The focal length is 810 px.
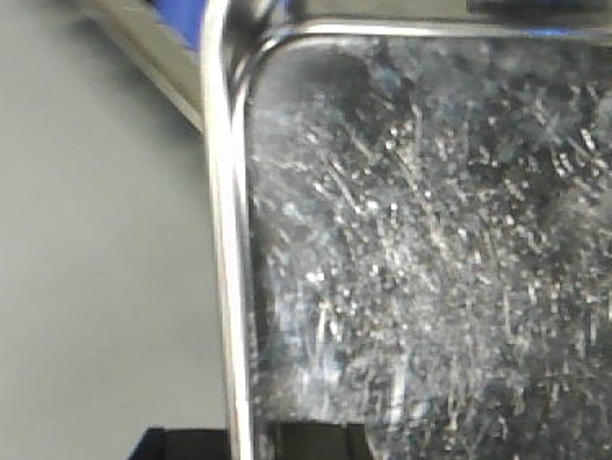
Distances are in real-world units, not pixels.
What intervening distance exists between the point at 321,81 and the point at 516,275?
53mm

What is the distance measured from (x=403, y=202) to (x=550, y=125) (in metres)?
0.038

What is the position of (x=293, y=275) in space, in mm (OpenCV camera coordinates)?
(-2, 8, 143)

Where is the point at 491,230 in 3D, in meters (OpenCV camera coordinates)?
(0.035, 0.000, 0.159)

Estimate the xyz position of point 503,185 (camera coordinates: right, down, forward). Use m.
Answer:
(0.038, -0.009, 0.162)

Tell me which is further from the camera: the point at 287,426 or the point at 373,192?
the point at 373,192

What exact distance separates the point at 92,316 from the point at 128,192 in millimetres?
232

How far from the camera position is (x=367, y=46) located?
0.529 feet

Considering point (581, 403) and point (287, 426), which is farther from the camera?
point (581, 403)

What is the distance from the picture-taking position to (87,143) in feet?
4.908

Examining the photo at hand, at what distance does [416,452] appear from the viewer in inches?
5.84

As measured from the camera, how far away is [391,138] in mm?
156

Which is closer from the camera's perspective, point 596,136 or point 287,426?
point 287,426

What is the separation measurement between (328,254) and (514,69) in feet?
0.193

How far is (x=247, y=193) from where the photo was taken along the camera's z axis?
0.480 ft

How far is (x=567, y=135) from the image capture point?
0.170 meters

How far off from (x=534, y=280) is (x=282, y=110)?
0.059 metres

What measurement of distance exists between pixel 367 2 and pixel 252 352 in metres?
0.077

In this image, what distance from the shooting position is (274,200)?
14.5 centimetres

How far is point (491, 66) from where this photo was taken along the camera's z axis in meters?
0.170

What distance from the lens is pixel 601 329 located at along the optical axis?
0.165 metres
